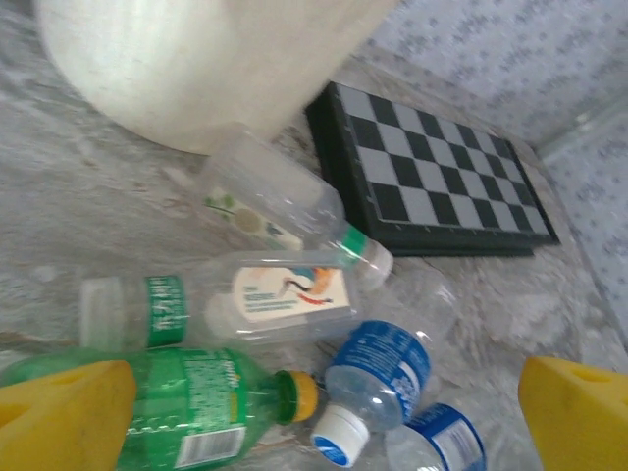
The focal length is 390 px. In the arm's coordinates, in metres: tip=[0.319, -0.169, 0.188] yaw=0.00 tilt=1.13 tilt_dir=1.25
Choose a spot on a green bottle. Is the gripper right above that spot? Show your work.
Green bottle: at (206, 404)
Spot straight below the gripper: (186, 428)
Offset right in the image ≈ 0.008 m
Offset up in the image ≈ 0.011 m
Image right, in the arm's axes = (cos(yaw), sin(yaw)) = (cos(0.00), sin(0.00)) = (1.000, 0.000)
Image up, in the arm's axes = (-sin(yaw), cos(yaw)) = (0.000, 1.000)
Move = offset right × image right + offset up × image up = 0.008 × (1.000, 0.000) + 0.011 × (0.000, 1.000) = (0.008, 0.011) m
Target = tip + move = (0.319, -0.169) + (0.008, 0.011) = (0.327, -0.158) m
Length of the move = √(0.008² + 0.011²) = 0.014 m
Lined up (within 0.02 m)? 0.014 < 0.02, so yes
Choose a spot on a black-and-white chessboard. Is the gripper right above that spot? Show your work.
Black-and-white chessboard: at (430, 185)
Spot straight below the gripper: (186, 428)
Offset right in the image ≈ 0.214 m
Offset up in the image ≈ 0.247 m
Image right, in the arm's axes = (cos(yaw), sin(yaw)) = (cos(0.00), sin(0.00)) = (1.000, 0.000)
Image up, in the arm's axes = (-sin(yaw), cos(yaw)) = (0.000, 1.000)
Move = offset right × image right + offset up × image up = 0.214 × (1.000, 0.000) + 0.247 × (0.000, 1.000) = (0.214, 0.247) m
Target = tip + move = (0.319, -0.169) + (0.214, 0.247) = (0.533, 0.078) m
Length of the move = √(0.214² + 0.247²) = 0.327 m
Lined up (within 0.02 m)? 0.327 ≥ 0.02, so no
